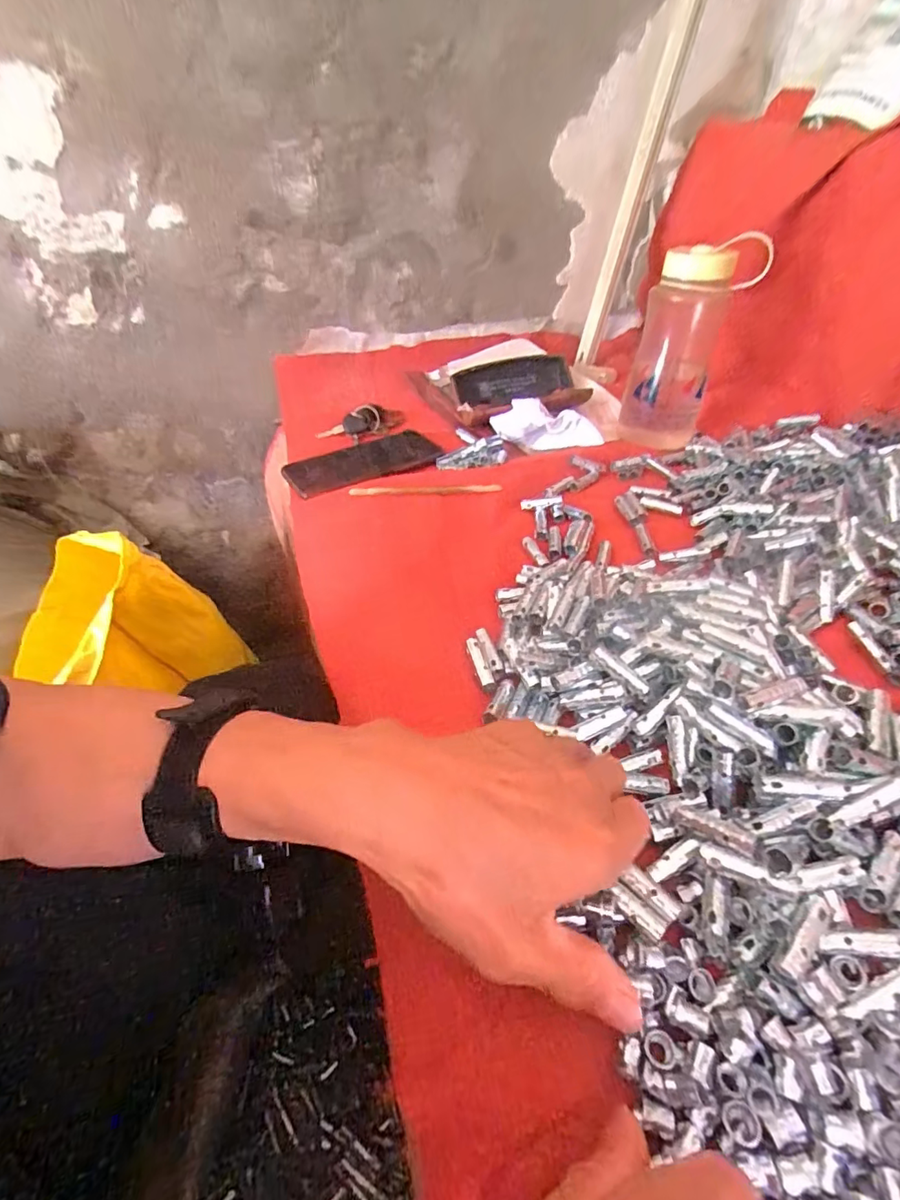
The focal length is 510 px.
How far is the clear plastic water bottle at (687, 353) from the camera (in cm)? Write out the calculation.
Edges: (745, 233), (645, 447)
Real span ≈ 25.3 cm
Apparent span = √((745 − 645)² + (447 − 233)²) = 236 px
Depth = focal length × real span / apparent span = 510 × 25.3 / 236 = 54.7 cm
